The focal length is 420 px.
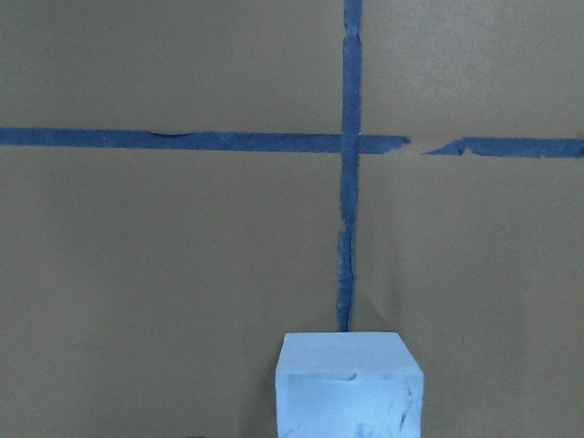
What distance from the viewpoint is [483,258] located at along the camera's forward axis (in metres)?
0.225

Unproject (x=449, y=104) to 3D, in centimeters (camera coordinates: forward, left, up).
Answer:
(22.6, -8.4, 6.1)

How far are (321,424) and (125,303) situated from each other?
0.128m

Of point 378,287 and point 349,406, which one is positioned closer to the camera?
point 349,406

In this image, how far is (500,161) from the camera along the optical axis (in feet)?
0.737

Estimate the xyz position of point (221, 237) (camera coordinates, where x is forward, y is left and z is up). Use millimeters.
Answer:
(231, 39, -11)

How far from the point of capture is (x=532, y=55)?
225mm

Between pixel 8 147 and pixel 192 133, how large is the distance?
105mm

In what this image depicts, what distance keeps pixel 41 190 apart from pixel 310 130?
0.153 meters

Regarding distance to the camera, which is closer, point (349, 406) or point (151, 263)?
point (349, 406)

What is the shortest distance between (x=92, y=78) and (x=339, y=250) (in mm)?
167

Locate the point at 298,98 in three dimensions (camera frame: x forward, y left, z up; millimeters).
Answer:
(229, -3, 65)

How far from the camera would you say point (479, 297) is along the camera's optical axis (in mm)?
225

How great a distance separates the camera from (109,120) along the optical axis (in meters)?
0.234

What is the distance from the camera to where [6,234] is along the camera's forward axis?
236 mm

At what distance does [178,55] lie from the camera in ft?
0.762

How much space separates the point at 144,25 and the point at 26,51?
69 millimetres

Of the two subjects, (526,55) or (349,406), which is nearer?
(349,406)

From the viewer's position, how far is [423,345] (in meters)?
0.225

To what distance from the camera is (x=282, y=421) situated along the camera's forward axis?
167 mm

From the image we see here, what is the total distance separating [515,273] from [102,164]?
231 millimetres
